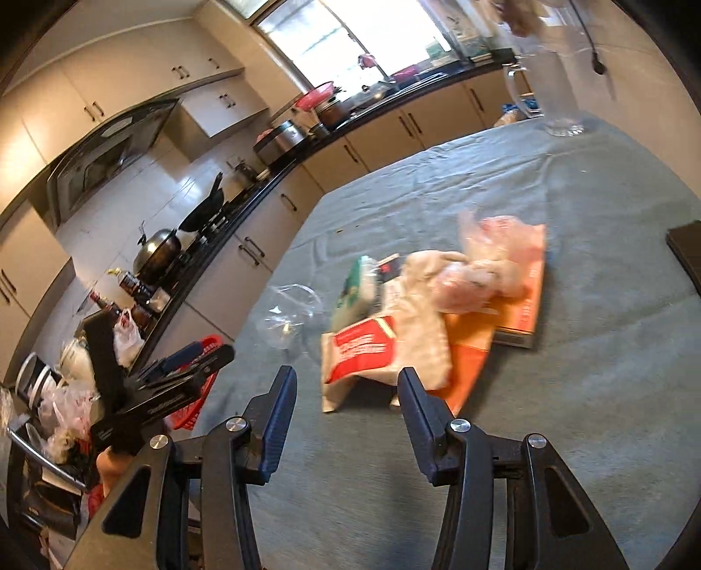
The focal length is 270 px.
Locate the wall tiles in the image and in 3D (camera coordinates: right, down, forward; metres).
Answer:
[145, 205], at (-1.196, -0.575, 1.202)

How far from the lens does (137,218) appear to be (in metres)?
1.16

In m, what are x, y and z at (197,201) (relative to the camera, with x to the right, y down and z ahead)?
(-0.987, -0.671, 1.516)

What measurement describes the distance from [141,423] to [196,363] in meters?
0.08

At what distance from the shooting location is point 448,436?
2.87 inches

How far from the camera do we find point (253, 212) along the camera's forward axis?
1.22 meters

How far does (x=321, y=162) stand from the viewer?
60.12 inches

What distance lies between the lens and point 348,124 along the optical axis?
1294 millimetres

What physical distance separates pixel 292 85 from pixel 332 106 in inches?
18.99

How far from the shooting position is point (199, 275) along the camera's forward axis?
95.0cm

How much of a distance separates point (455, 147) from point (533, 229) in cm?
37.4

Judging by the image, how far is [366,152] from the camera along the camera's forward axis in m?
1.40

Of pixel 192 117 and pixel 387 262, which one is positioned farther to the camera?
pixel 192 117

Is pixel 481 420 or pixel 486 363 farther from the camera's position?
pixel 486 363

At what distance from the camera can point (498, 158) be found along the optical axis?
33.4 centimetres

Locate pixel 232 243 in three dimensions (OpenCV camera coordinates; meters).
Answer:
(-0.501, -0.262, 1.102)

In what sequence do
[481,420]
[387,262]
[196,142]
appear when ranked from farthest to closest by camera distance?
[196,142], [387,262], [481,420]

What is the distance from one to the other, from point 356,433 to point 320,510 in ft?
0.24
